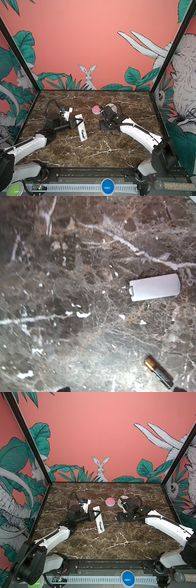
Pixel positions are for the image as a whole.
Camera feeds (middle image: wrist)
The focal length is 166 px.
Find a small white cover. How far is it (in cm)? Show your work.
Pixel: (155, 287)
Edge pixels: (129, 292), (180, 283)
Size in pixels = √((180 − 129)² + (292 − 283)²) = 52 px
True size ≈ 6.2 cm
Distance = focal length × true size / size in pixels = 166 × 6.2 / 52 = 19.8 cm
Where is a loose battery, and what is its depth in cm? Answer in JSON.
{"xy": [159, 372], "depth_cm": 20.8}
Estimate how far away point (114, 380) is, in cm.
23.0
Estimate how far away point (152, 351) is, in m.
0.22
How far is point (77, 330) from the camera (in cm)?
24.0
